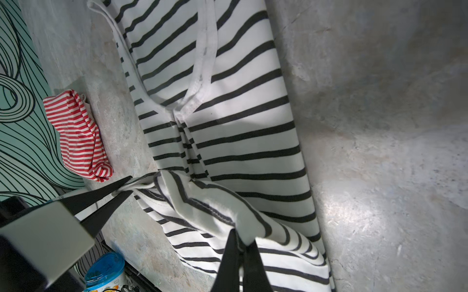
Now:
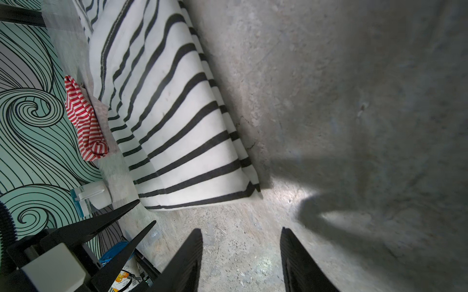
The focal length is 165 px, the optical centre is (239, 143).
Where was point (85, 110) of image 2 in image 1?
[90, 130]
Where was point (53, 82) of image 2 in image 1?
[21, 65]
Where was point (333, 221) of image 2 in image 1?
out of view
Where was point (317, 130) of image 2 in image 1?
out of view
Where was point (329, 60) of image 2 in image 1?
[430, 279]
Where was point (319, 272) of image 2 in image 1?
on the gripper
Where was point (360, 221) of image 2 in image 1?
out of view
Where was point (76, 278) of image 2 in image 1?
out of view
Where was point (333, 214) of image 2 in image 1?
out of view
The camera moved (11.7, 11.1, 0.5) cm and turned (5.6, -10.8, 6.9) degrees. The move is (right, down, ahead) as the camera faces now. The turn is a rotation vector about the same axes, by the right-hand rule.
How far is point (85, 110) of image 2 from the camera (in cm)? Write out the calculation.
Match in image 1: (90, 130)
Lens distortion: small
With the camera's turn undone = (90, 130) rotated by (-5.6, 10.8, -6.9) degrees = (139, 161)
Parallax in x = 139 − 85 = 54 px
Pixels from centre = 139 − 239 = -100 px
Depth = (focal length × move right − pixels from centre × move ahead) ÷ parallax = (165 × 11.7 − (-100) × 0.5) ÷ 54 = (1930.5 − (-50)) ÷ 54 = 1980.5 ÷ 54 = 36.7 cm
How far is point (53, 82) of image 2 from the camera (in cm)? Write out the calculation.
Match in image 1: (21, 65)
Lens distortion: small, but non-square pixels can throw off triangulation
Depth ≈ 54.2 cm
